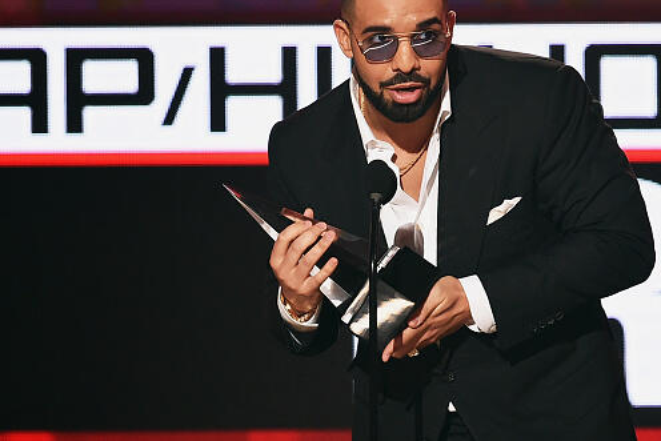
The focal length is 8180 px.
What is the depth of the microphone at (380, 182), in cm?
1044.5
